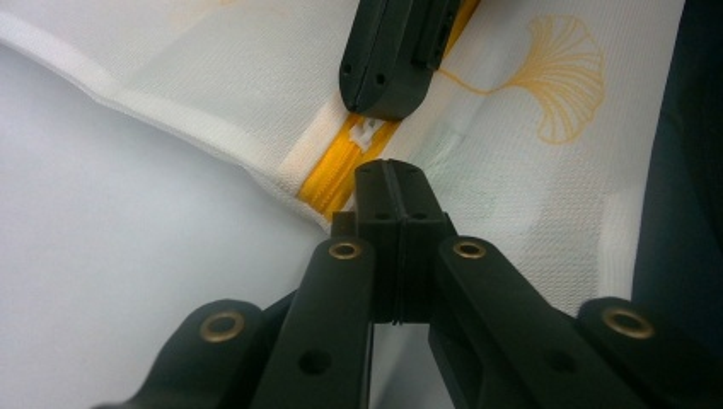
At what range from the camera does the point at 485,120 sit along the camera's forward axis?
0.409ft

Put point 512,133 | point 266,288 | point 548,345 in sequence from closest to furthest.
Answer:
1. point 548,345
2. point 266,288
3. point 512,133

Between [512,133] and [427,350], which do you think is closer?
[427,350]

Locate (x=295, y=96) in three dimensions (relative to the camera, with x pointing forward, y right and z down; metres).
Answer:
(0.121, -0.021, -0.035)

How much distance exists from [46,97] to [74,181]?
0.042 meters

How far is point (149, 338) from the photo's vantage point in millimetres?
93

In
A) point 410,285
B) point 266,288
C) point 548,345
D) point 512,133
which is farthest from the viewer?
point 512,133

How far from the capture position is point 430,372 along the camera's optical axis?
3.65 inches

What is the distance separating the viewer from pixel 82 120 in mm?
127

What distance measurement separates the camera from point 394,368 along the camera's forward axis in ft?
0.304

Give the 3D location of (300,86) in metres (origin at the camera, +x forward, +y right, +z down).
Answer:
(0.123, -0.020, -0.039)

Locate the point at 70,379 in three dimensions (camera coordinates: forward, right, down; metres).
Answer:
(0.089, -0.070, 0.042)

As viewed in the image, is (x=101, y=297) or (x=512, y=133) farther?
(x=512, y=133)

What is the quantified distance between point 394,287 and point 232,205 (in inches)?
2.30

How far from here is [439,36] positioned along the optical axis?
111mm

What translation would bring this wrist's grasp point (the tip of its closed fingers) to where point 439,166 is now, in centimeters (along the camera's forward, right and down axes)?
(1.0, 2.0, -0.8)

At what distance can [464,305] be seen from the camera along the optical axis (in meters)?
0.059

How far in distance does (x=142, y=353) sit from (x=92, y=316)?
0.018m

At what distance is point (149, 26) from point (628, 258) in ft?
0.576

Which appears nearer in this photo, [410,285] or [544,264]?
[410,285]

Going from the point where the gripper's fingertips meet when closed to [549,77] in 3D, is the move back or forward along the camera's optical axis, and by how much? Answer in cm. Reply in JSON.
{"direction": "forward", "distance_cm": 2.2}

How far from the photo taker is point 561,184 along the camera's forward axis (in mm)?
115

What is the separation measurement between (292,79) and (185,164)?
1.77 inches

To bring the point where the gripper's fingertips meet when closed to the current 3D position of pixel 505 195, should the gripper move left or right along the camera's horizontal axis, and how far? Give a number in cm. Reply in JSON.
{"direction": "right", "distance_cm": 3.9}

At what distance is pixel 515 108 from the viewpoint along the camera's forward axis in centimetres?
12.6

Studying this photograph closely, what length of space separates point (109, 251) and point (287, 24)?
0.096 meters

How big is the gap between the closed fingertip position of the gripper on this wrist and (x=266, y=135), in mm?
38
